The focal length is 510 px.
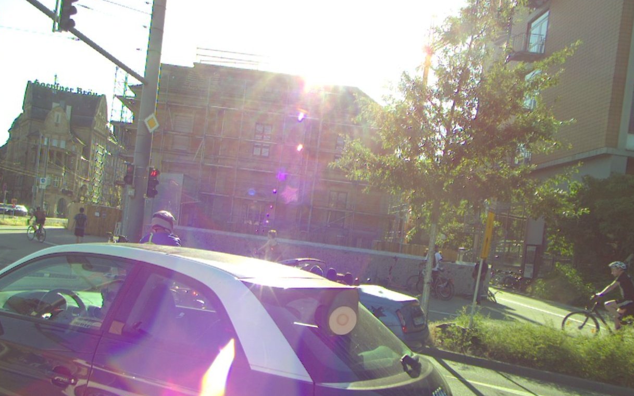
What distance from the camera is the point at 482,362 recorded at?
9007 millimetres

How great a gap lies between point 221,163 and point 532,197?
1191 inches

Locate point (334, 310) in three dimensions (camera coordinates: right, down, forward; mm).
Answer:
(80, 525, 2492)

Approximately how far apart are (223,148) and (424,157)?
95.1ft

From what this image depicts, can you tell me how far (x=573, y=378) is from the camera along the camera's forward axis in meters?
8.47

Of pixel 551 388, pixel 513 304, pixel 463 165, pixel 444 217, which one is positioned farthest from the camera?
pixel 513 304

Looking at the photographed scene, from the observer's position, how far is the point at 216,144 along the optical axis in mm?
38679

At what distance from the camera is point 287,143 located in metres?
38.4

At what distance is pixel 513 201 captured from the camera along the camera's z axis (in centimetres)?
1098

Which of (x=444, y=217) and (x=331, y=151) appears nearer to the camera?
(x=444, y=217)

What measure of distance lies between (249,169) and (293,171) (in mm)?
3444

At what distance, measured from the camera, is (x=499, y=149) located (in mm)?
10539

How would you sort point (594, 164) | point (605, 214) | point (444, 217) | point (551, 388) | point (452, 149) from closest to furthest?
point (551, 388) < point (452, 149) < point (444, 217) < point (605, 214) < point (594, 164)

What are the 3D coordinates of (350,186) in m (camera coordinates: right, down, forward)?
(2.39, -0.76, 39.41)

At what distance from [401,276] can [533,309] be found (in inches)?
192

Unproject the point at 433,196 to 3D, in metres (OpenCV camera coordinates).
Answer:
(2.11, 0.00, 9.90)

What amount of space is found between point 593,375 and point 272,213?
30.2 meters

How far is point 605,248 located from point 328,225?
1825cm

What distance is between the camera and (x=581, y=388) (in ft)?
27.6

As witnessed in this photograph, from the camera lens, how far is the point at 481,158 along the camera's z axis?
382 inches

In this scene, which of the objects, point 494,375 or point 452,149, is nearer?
point 494,375

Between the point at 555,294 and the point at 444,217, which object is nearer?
the point at 444,217

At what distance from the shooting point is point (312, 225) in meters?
39.0
